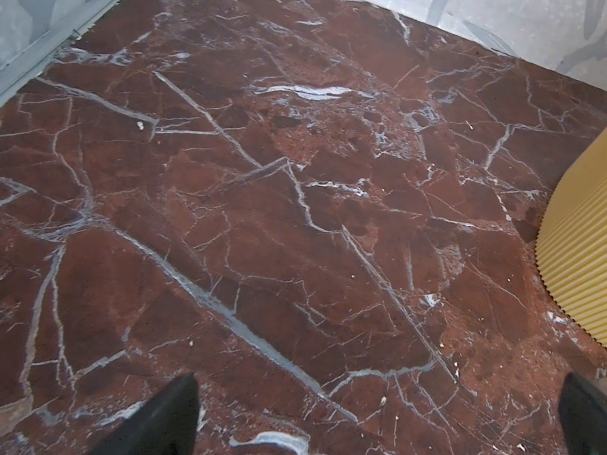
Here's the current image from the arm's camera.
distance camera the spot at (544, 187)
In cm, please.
34.4 centimetres
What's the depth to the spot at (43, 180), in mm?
312 millimetres
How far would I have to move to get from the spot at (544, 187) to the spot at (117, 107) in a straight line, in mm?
415 millimetres
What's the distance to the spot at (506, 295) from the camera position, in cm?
29.0 centimetres
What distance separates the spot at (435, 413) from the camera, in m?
0.251 metres
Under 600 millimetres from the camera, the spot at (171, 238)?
yes
